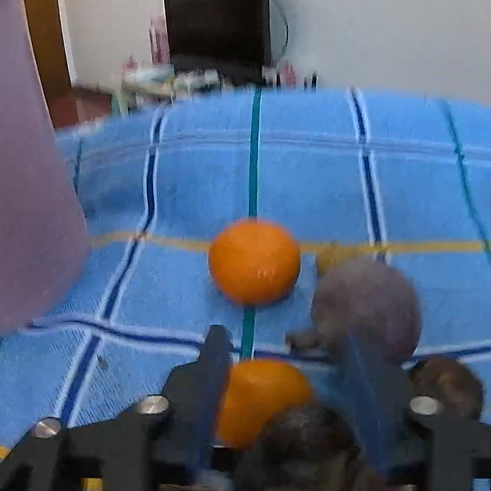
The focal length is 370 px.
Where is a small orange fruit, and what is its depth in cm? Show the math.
Pixel: (255, 257)
Endpoints: (208, 262), (299, 262)
Apparent span = 299 - 208 = 91 px
True span ≈ 4.6 cm
Distance = focal length · true span / apparent span = 370 · 4.6 / 91 = 18.7 cm
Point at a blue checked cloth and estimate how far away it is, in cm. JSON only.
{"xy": [407, 173], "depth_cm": 24.7}
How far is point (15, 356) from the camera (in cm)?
15.3
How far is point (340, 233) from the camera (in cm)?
22.8
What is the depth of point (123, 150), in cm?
26.2
